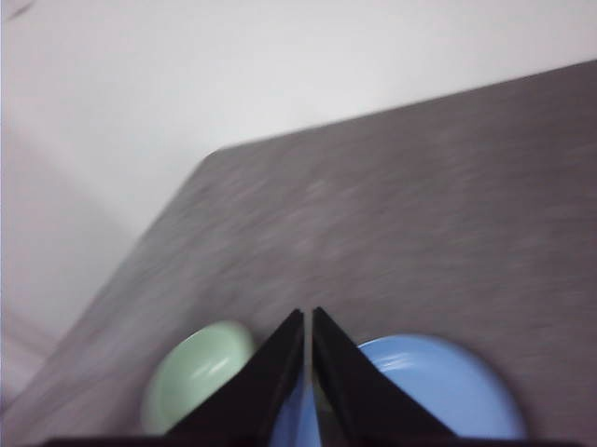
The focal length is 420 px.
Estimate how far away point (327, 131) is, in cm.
85.0
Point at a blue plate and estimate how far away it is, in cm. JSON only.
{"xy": [438, 372], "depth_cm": 39.6}
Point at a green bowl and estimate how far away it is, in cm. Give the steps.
Location: (208, 358)
Opposite edges: (141, 414), (243, 329)
Apparent span = sqrt((243 - 141)^2 + (414 - 329)^2) = 133 px
Physical span: about 16.9 cm
Depth = focal length * physical span / apparent span = 420 * 16.9 / 133 = 53.4 cm
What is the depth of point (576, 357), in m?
0.355
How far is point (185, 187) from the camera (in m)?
0.994
